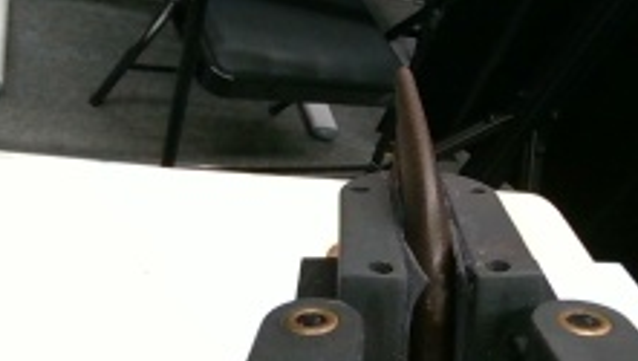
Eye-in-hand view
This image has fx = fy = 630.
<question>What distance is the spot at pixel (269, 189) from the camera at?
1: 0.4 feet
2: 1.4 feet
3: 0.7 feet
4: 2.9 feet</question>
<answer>2</answer>
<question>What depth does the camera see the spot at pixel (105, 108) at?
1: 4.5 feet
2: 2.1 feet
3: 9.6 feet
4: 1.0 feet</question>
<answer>1</answer>
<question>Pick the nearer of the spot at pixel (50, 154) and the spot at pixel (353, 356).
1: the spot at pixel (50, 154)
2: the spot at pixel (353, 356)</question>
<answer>2</answer>
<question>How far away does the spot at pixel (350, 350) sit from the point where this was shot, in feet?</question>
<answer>0.2 feet.</answer>
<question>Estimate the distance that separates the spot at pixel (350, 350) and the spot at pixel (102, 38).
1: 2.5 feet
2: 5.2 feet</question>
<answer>2</answer>
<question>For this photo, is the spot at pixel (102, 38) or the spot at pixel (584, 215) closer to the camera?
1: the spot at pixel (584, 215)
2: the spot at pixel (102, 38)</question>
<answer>1</answer>
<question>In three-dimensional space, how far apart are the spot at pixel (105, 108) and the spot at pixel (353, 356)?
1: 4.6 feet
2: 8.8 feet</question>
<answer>1</answer>
